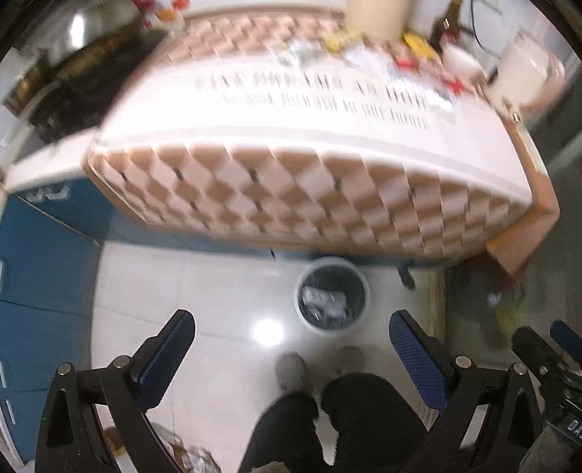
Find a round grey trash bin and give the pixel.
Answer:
[332, 295]

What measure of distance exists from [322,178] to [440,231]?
305 mm

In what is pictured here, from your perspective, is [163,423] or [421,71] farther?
[163,423]

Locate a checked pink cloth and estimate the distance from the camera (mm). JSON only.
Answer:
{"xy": [288, 196], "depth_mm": 395}

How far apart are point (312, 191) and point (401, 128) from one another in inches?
7.44

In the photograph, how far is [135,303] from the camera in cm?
100.3

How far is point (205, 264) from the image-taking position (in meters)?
1.072

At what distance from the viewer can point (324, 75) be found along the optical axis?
38.8 cm

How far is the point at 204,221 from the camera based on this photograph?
0.481 metres

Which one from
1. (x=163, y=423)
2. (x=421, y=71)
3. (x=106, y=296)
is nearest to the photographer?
(x=421, y=71)

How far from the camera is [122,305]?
99.6cm

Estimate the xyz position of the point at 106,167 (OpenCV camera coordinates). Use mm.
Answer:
(-348, -133, 336)

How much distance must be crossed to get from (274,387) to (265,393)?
5.0 centimetres

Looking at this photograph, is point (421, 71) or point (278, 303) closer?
point (421, 71)

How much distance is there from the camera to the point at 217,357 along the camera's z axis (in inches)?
36.65

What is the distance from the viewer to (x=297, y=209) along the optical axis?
16.87 inches

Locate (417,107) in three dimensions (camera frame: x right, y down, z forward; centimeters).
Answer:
(24.1, -24.8, 36.0)

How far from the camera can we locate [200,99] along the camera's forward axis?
366mm

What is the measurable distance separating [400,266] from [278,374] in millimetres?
749
